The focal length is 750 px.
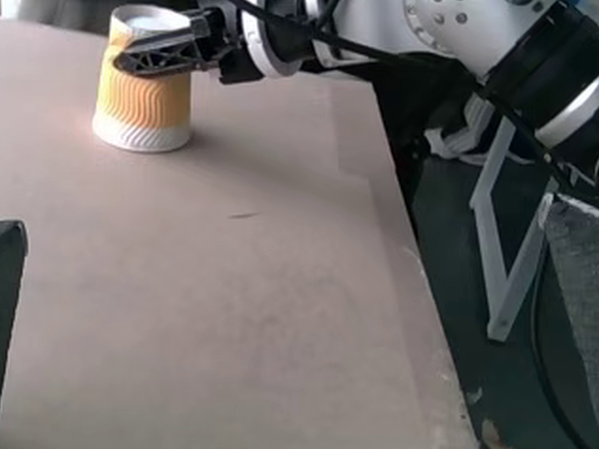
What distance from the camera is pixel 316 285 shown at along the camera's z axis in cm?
40.2

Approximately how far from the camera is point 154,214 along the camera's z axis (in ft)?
1.416

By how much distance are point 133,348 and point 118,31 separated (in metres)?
0.228

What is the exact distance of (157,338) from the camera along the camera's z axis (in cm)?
33.7

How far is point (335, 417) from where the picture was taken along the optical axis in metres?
0.318

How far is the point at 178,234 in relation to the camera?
1.367 ft

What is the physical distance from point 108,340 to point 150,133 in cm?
19.5

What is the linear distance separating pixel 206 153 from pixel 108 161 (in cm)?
7.2

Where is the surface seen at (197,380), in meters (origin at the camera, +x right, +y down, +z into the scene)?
(-0.044, 0.067, 0.320)

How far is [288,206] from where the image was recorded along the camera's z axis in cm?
47.4

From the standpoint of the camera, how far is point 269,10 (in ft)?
1.362

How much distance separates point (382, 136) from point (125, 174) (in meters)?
0.232

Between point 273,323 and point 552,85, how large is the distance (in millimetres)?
178

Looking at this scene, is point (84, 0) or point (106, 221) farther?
point (84, 0)

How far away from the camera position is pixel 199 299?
37.0 cm

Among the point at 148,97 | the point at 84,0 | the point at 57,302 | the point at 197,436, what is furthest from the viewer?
the point at 84,0

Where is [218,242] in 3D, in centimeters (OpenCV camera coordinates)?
(-4.6, 1.0, 42.0)

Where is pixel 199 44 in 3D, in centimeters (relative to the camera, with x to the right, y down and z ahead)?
(-6.0, -10.9, 44.0)

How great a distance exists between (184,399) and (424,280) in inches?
6.69

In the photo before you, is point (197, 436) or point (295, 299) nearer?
point (197, 436)

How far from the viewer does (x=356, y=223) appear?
0.471 m

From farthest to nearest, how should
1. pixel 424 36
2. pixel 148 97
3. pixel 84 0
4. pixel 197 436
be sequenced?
pixel 84 0
pixel 148 97
pixel 424 36
pixel 197 436

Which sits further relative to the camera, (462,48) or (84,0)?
(84,0)
